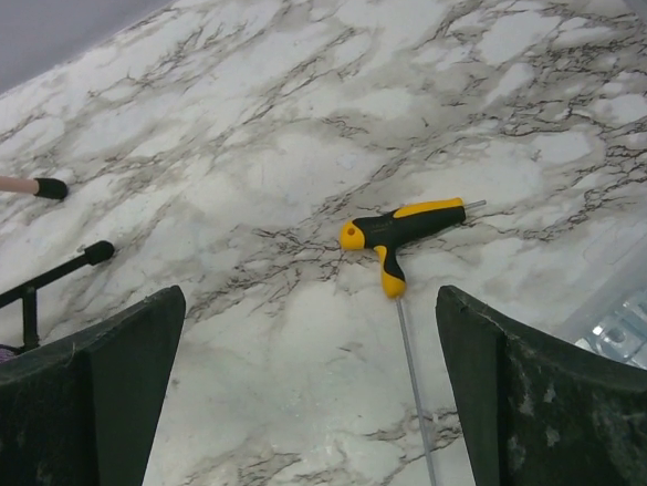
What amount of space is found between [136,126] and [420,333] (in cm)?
33.9

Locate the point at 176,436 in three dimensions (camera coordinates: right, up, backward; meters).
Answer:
(-0.093, -0.123, -0.274)

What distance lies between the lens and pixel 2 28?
1.646ft

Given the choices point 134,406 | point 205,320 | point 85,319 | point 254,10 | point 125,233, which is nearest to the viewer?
point 134,406

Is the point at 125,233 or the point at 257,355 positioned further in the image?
the point at 125,233

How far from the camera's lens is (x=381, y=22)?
36.6 centimetres

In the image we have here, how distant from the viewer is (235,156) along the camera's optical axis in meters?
0.359

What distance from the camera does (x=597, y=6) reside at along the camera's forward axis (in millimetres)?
299

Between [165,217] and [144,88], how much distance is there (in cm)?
17.5

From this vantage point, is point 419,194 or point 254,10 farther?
point 254,10

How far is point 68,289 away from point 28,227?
0.104 m

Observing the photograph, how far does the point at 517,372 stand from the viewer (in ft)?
0.284

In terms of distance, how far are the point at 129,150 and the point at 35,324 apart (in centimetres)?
17.5

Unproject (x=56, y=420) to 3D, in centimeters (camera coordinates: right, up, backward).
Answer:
(-5.0, -3.3, -8.1)

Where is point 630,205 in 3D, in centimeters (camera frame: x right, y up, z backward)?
(17.1, 2.1, -23.8)

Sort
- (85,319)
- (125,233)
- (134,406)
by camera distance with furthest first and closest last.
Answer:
(125,233), (85,319), (134,406)

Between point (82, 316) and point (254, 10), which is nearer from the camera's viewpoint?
point (82, 316)

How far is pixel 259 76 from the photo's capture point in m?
0.391

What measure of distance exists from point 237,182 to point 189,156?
6.4cm

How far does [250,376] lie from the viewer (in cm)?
27.3

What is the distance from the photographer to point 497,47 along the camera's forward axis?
313mm

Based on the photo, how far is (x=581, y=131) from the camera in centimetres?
26.5

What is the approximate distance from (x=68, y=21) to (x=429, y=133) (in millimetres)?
472
